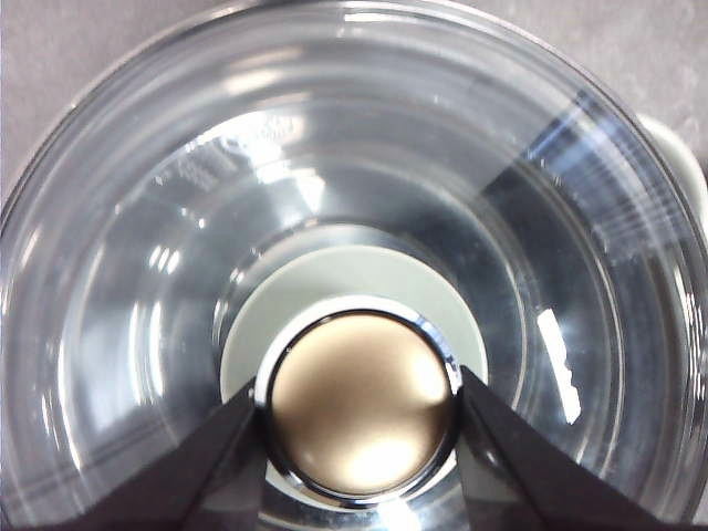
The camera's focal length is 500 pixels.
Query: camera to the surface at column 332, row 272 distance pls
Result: Roughly 13.4 centimetres
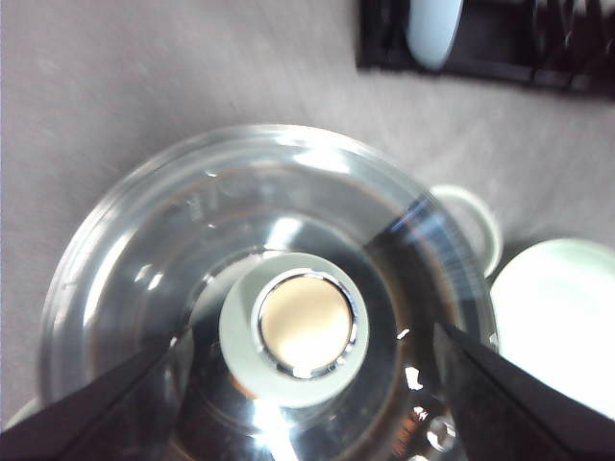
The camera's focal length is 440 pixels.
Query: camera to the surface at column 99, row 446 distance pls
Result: Roughly 7.9 centimetres
